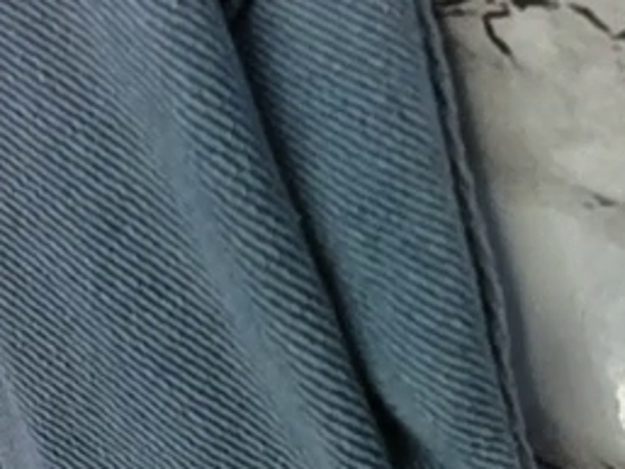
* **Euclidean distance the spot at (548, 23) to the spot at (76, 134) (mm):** 62
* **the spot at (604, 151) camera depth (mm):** 79
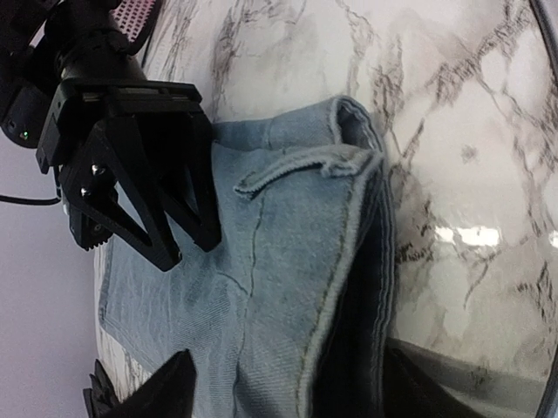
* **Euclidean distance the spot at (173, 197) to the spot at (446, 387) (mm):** 172
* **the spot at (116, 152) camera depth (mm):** 113
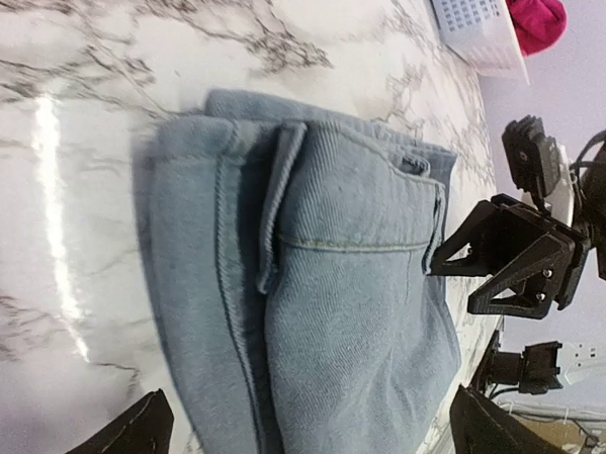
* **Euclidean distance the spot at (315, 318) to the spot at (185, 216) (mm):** 58
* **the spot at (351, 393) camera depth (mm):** 134
